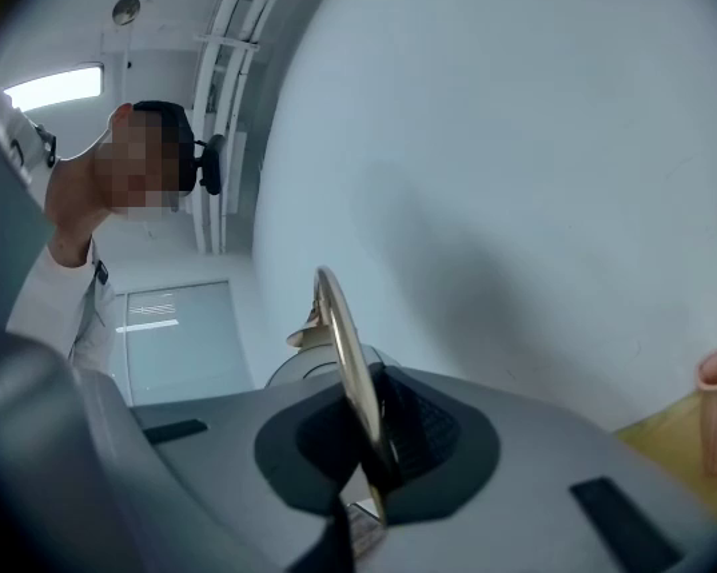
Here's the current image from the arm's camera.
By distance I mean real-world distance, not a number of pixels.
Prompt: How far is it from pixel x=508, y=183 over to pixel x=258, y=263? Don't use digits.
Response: eighty inches

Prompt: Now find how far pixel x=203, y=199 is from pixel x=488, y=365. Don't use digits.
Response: eighty-nine inches

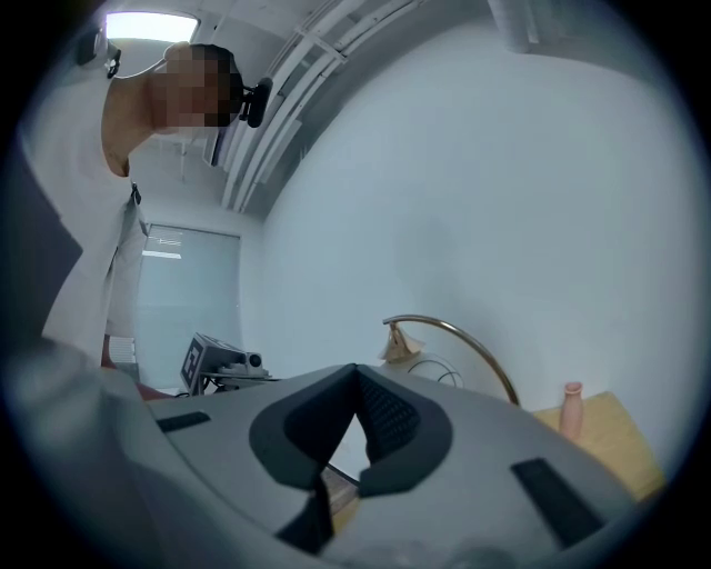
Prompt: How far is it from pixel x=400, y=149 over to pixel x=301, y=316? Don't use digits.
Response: forty-four inches

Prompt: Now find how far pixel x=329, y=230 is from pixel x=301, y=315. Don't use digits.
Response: twenty-three inches

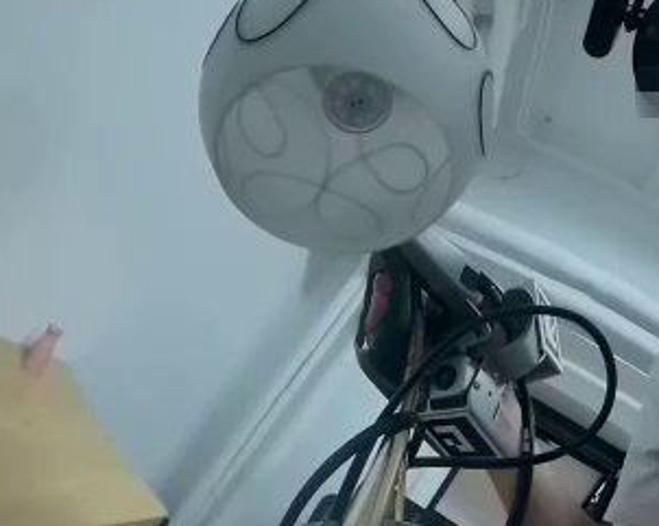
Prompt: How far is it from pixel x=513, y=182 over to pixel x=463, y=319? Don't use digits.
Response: seventy-nine inches

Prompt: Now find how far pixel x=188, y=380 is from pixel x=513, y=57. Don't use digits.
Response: ninety-four inches

